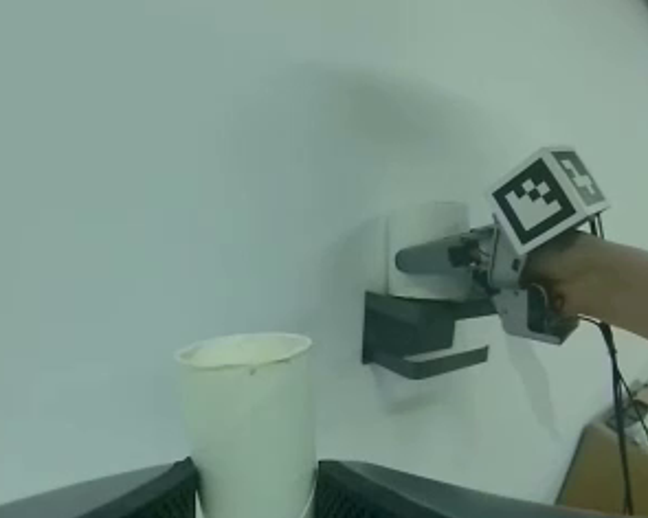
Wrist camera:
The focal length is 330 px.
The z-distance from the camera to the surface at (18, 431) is 0.226 metres.
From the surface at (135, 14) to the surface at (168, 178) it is 0.186 metres.
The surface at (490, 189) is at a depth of 0.285 metres.
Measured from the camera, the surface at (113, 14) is 0.266 metres away.
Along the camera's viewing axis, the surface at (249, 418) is 0.080 metres out.
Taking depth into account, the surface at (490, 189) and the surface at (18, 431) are 0.523 metres apart.
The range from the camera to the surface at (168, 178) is 0.302 metres.
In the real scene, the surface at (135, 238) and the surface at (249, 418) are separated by 0.272 metres, point to point.
